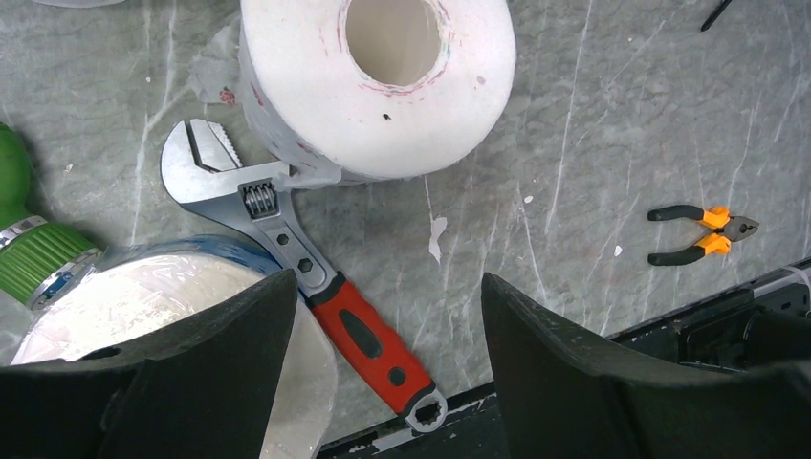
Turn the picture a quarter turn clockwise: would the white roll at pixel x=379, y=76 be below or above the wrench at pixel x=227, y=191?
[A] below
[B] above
[A]
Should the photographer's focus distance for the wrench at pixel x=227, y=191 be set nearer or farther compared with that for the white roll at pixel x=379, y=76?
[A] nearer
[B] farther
[B]
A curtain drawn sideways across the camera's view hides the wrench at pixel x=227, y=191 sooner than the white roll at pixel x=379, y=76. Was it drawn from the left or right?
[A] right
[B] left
[B]
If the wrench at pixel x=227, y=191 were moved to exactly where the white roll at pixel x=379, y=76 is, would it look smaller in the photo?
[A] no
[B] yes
[A]
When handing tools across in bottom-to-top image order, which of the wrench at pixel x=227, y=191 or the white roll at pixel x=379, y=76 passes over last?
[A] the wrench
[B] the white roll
[B]
